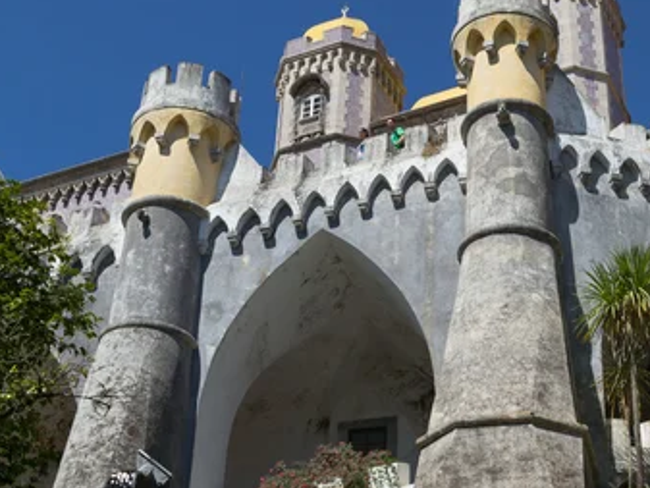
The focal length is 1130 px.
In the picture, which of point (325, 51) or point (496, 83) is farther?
point (325, 51)

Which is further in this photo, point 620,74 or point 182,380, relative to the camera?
point 620,74

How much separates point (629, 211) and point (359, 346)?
598cm

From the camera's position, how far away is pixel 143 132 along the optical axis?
792 inches

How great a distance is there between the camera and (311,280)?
63.8 ft

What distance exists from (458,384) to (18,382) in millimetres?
5664

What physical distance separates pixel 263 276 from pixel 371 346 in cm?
346

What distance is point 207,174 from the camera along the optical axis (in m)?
20.0

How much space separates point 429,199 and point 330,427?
18.6 ft

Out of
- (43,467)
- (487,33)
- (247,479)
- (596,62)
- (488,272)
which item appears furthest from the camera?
(596,62)

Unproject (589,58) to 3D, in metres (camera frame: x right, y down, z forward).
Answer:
(8.91, -6.26, 37.61)

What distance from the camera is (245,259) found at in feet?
62.2

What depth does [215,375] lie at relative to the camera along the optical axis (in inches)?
716

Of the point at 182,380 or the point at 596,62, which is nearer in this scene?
the point at 182,380

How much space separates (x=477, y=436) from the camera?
45.6 feet

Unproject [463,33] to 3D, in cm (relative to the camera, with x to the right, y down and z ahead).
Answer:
(231, -351, 1873)

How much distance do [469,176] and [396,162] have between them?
2.05 m

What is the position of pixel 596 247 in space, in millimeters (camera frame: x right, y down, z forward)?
(4202, 58, 17190)

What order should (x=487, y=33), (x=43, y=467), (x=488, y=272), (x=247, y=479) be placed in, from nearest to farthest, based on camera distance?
(x=43, y=467)
(x=488, y=272)
(x=487, y=33)
(x=247, y=479)

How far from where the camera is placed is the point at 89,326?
12.6m

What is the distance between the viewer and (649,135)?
1889cm

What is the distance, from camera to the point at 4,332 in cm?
1187

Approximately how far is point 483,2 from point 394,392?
24.4 feet
